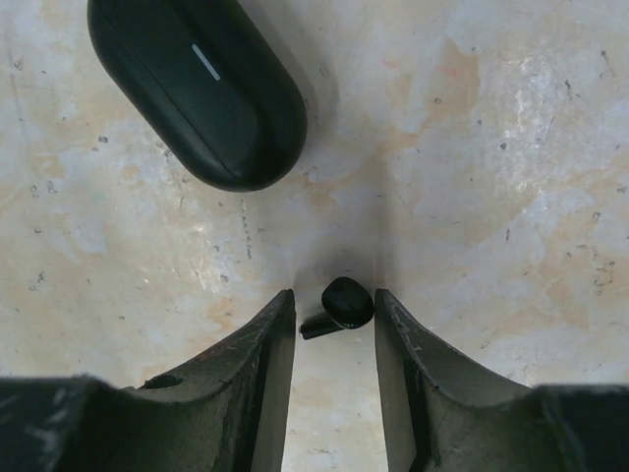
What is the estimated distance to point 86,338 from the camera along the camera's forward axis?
17.8cm

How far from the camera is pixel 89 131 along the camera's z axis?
14.3cm

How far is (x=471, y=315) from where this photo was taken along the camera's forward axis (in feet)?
0.480

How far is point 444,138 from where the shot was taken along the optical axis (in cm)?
12.6

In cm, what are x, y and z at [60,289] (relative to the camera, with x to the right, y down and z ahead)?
(-9.8, 2.1, 17.0)

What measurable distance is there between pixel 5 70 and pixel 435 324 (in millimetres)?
164

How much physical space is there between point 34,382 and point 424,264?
0.122 metres

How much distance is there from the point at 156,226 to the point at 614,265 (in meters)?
0.155

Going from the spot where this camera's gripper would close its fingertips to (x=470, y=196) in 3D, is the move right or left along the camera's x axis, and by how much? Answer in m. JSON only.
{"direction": "right", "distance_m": 0.042}

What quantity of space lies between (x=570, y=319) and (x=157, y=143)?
0.497 ft

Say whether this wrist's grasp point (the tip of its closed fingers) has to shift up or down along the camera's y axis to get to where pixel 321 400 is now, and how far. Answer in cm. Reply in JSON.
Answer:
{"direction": "down", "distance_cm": 4.5}

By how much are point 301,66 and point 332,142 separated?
24 millimetres

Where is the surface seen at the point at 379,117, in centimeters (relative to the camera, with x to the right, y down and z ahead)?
(2.0, -3.6, 12.7)

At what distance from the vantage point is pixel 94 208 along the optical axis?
154 millimetres

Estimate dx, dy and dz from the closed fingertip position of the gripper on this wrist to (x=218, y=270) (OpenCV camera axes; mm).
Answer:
(-41, -9, 7)

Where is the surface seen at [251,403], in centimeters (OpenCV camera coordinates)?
(-1.1, 2.9, 7.3)

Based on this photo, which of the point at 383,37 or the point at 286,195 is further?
the point at 286,195

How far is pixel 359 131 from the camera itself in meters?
0.129

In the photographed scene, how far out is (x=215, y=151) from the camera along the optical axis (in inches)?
4.53

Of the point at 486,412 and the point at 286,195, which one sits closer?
the point at 486,412

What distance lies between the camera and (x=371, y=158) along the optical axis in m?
0.132

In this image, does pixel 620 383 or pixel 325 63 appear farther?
pixel 620 383

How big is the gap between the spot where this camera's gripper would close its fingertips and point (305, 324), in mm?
18

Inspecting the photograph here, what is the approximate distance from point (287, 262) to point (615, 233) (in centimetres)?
10.8

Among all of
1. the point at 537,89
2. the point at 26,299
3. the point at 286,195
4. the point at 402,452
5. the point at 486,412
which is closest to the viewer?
the point at 486,412

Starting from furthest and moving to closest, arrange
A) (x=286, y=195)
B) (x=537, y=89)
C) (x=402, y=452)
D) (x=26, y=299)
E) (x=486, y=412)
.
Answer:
(x=26, y=299) → (x=286, y=195) → (x=537, y=89) → (x=402, y=452) → (x=486, y=412)

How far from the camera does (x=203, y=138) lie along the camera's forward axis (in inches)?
4.49
